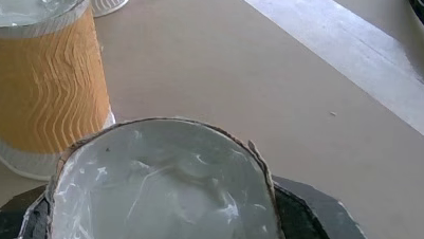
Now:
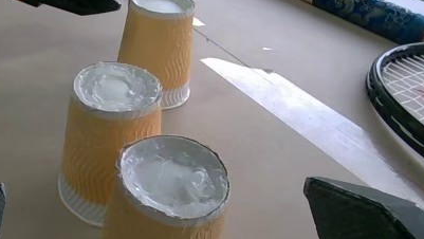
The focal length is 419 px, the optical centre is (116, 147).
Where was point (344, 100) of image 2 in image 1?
[373, 3]
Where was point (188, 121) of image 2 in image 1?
[165, 37]
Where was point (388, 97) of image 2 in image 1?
out of view
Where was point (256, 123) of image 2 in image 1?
[252, 36]
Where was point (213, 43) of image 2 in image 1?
out of view
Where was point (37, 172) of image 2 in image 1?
out of view
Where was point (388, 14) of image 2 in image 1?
out of view
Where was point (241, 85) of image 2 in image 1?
out of view
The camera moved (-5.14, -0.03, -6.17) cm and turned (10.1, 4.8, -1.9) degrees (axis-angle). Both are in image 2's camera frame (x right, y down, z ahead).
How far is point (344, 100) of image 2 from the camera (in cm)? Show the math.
In image 1: (373, 3)
Lens distortion: too large to triangulate
Depth by eye ≈ 40.3 cm
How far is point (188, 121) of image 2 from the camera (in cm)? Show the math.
In image 1: (165, 37)
Lens distortion: small
Corrected for the turn = (165, 37) rotated by (-10.1, -4.8, 1.9) degrees = (131, 115)
Parallax in x = 131 − 188 = -57 px
Pixels from centre = 131 − 116 = 15 px
Depth = (focal length × move right − pixels from centre × move ahead) / parallax = (419 × (-5.14) − 15 × (-6.17)) / (-57) = (-2153.66 − (-92.55)) / (-57) = -2061.11 / (-57) = 36.2 cm
